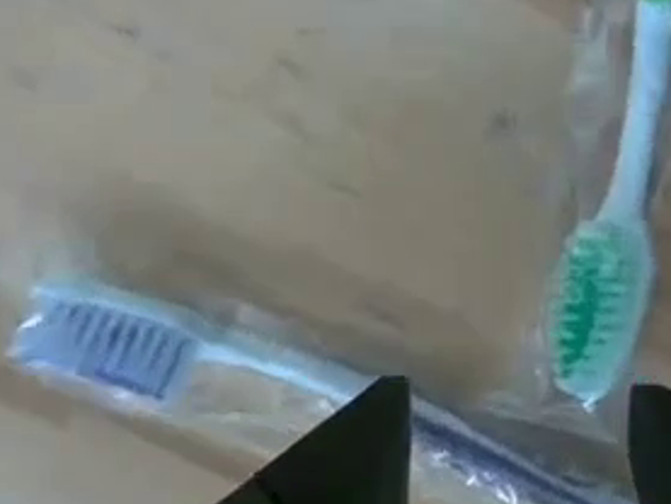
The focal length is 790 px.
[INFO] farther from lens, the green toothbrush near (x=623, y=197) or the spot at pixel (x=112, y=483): The spot at pixel (x=112, y=483)
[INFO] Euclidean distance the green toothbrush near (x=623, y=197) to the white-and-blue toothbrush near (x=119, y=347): 0.09 m
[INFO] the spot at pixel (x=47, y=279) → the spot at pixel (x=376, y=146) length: 0.07 m
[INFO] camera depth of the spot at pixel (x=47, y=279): 0.15 m
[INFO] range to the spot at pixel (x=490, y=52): 0.13 m
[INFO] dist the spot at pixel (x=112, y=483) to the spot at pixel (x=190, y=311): 0.04 m
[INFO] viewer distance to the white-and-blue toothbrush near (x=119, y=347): 0.14 m
